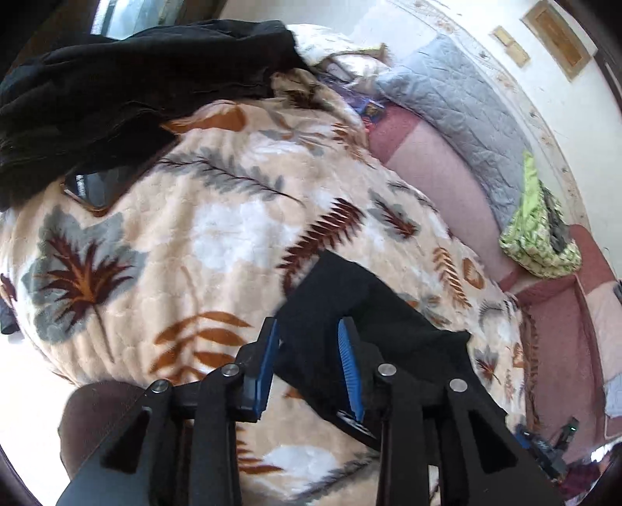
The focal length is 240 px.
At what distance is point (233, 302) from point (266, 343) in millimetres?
100

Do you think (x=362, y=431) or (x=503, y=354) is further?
(x=503, y=354)

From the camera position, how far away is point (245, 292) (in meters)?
0.20

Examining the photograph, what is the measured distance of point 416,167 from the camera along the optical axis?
23.03 inches

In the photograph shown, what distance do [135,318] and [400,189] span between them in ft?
1.88

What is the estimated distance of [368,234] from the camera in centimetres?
35.8

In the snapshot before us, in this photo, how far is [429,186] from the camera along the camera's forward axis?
0.60m

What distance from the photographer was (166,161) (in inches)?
8.59

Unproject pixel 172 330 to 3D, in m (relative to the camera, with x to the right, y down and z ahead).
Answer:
(-0.102, 0.052, 0.152)

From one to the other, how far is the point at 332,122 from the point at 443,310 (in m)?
0.48

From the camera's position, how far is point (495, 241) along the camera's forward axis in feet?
1.99

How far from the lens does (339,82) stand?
1.707 ft

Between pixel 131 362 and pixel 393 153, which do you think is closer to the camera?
pixel 131 362

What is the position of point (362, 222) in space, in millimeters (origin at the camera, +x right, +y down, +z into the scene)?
(83, -61, 367)

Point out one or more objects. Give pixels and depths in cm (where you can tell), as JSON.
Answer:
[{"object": "black pants", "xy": [361, 311], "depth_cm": 21.8}, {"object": "leaf-patterned blanket", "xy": [218, 233], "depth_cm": 21.4}, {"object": "phone", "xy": [101, 182]}]

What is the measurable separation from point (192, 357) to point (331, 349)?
114 millimetres

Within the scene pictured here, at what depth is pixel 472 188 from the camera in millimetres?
567

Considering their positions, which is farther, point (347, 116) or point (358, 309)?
point (347, 116)
